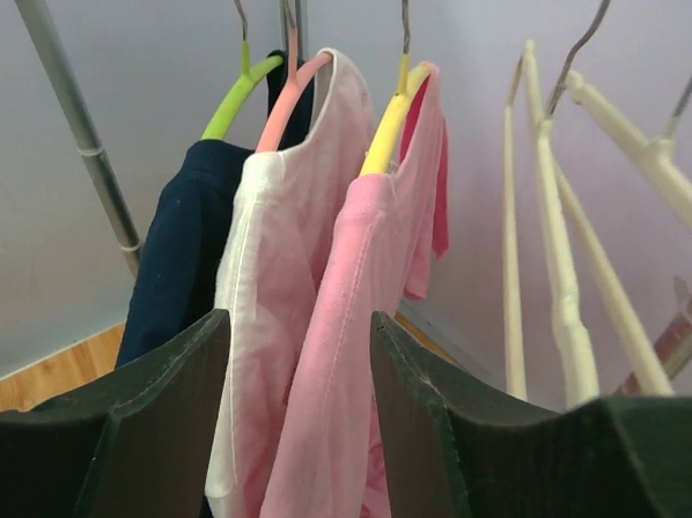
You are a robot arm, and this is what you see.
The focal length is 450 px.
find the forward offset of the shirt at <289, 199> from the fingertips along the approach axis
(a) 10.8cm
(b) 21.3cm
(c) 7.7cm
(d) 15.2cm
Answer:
a
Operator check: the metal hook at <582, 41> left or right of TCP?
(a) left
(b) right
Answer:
b
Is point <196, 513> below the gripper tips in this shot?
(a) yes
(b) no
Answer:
a
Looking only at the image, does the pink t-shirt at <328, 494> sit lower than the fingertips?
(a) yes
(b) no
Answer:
a
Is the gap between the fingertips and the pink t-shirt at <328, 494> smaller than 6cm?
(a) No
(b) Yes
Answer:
a
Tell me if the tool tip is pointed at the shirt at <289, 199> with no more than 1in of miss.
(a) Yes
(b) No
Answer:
b
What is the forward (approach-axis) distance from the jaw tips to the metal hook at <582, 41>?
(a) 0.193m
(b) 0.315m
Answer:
b
